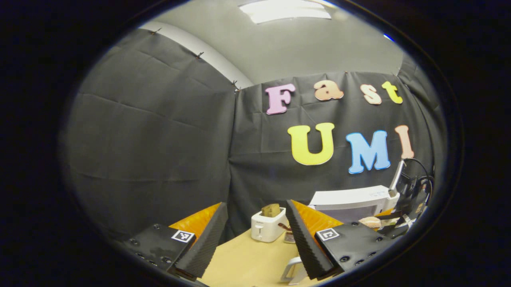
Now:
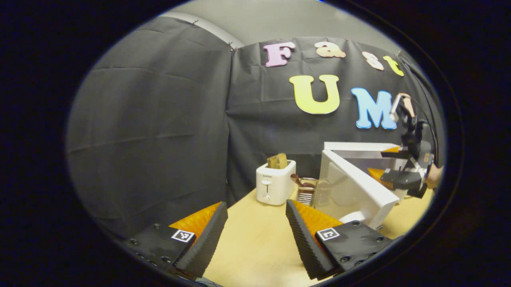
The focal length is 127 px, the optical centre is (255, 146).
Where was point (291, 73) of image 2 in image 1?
[290, 122]
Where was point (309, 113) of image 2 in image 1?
[304, 165]
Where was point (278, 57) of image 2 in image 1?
[279, 104]
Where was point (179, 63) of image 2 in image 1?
[186, 110]
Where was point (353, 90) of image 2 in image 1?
[347, 136]
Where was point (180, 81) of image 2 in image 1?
[187, 128]
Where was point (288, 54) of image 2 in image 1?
[288, 99]
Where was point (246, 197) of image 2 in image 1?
[242, 235]
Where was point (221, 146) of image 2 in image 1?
[222, 189]
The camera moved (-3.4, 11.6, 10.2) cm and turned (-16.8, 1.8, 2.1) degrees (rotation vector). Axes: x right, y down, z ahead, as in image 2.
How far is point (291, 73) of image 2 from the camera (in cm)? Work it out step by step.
In image 1: (290, 122)
Lens distortion: too large to triangulate
Depth: about 76.1 cm
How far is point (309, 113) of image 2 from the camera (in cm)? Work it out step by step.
In image 1: (304, 165)
Lens distortion: too large to triangulate
Depth: about 72.5 cm
